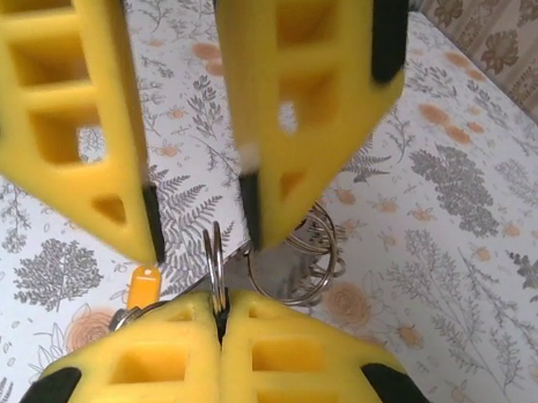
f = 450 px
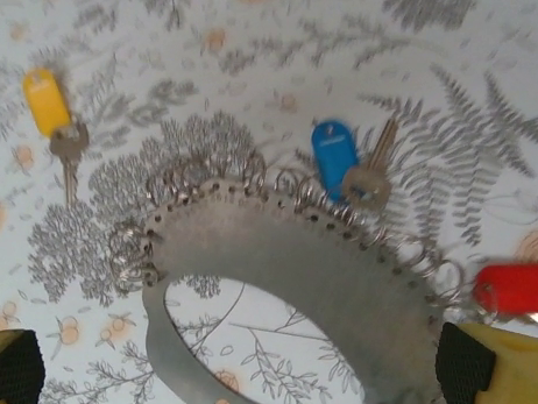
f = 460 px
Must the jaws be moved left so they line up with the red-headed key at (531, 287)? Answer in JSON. {"estimate": false}
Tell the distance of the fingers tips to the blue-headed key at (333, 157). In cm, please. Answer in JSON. {"estimate_cm": 16.7}
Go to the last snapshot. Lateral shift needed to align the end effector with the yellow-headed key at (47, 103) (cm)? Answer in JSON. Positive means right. {"right_cm": -11.9}
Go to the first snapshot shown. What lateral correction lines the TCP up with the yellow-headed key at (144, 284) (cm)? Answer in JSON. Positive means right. {"right_cm": -5.3}
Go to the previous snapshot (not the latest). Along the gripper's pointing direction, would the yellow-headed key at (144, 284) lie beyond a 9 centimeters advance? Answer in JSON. {"estimate": true}
